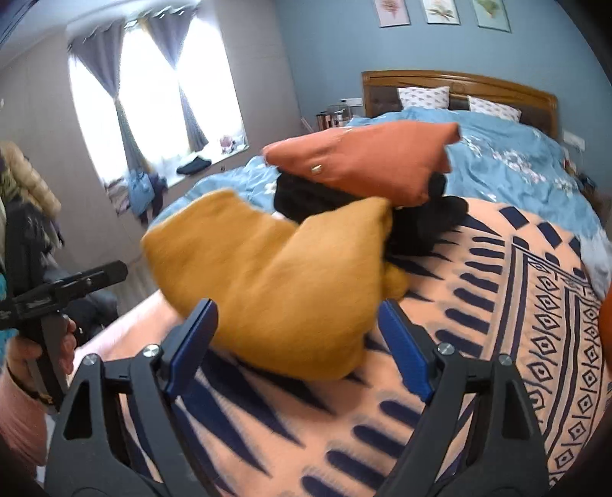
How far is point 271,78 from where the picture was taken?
2.207m

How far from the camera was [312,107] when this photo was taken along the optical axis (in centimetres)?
244.3

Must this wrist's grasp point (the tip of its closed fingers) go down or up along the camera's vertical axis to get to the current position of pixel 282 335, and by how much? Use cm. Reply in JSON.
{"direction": "down", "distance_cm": 2.8}

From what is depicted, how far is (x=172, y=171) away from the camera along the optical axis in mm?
2089

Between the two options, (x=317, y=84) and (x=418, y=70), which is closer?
(x=418, y=70)

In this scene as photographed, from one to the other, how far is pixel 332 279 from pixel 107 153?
2.334 m

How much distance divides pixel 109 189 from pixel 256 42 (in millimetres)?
2117

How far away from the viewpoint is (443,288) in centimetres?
21.9

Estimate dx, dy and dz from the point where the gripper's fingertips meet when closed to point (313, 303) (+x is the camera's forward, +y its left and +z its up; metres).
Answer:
(0.023, -0.010, -0.006)

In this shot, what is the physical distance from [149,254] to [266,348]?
0.561ft

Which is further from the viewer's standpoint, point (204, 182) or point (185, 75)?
point (185, 75)

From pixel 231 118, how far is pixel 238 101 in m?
0.208

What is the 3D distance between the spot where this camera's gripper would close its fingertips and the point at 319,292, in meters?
0.030

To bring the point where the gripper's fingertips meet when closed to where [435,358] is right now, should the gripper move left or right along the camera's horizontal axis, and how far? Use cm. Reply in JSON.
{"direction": "right", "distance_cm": 4.9}

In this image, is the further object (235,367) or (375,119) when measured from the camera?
(375,119)

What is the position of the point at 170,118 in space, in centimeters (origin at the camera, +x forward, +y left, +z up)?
(186.8, 125.6, 120.8)

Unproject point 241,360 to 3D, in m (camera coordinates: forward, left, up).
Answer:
(0.206, 0.054, -0.119)

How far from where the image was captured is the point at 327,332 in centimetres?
14.1

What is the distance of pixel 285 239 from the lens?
249 millimetres

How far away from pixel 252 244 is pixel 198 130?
238.3cm

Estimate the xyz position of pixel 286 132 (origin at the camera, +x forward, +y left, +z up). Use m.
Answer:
(2.603, 0.120, 1.279)

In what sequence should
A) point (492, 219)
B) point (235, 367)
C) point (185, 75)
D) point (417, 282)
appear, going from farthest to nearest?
point (185, 75), point (492, 219), point (417, 282), point (235, 367)

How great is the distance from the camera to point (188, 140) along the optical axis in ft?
6.823

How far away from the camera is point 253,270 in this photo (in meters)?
0.206

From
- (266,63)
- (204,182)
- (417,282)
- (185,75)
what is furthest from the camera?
(266,63)

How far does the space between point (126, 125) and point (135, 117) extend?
0.410 ft

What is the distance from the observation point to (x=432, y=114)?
114.0 cm
